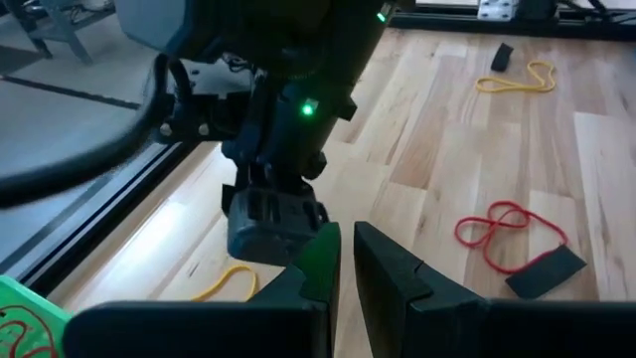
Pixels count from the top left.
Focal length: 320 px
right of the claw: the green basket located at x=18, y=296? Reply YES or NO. NO.
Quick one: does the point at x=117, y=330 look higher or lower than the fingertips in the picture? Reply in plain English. The point at x=117, y=330 is lower in the picture.
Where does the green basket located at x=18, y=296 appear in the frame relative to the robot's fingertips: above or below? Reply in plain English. In the frame, the green basket located at x=18, y=296 is below the robot's fingertips.
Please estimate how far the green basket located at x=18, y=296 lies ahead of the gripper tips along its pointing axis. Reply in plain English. Moving straight along its axis, the tool tip reaches the level of the green basket located at x=18, y=296 after 7.7 cm.
